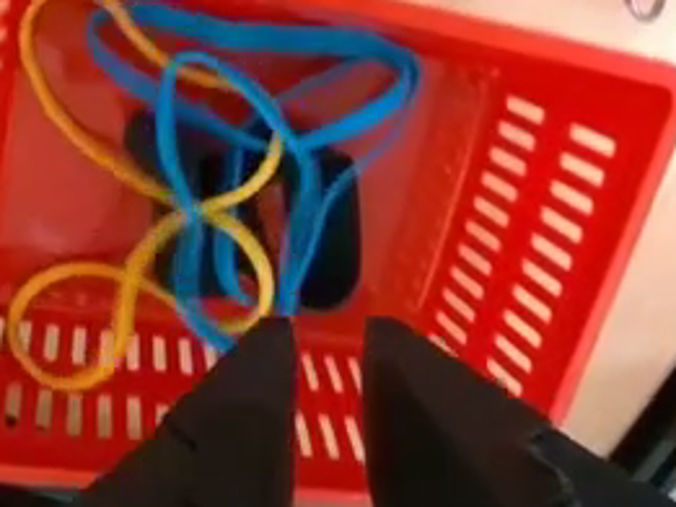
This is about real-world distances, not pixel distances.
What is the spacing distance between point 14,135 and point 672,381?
22.6 cm

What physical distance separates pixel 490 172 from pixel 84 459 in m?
0.125

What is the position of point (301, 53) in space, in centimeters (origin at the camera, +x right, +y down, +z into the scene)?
(-0.9, -5.0, 20.5)

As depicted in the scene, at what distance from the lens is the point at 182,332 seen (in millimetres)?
225

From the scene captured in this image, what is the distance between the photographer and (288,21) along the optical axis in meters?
0.192

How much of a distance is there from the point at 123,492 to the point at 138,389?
148 mm

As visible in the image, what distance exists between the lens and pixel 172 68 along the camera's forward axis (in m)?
0.177

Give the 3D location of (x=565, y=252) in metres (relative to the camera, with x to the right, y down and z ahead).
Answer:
(0.053, -0.001, 0.206)

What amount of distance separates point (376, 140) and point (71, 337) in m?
0.095

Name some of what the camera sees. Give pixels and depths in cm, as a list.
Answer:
- black clip [335,252]: 21.6 cm
- red tray [547,161]: 21.1 cm

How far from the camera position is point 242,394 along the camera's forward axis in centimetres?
8.1

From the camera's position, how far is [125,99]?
0.202 metres

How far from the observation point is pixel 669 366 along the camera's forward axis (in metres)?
0.292

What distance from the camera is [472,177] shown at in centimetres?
23.2

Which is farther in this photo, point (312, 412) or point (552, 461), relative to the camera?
point (312, 412)

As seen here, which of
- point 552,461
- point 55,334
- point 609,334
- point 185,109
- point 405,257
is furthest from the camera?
point 609,334

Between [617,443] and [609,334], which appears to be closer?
[609,334]

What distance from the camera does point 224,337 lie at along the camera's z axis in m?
0.214
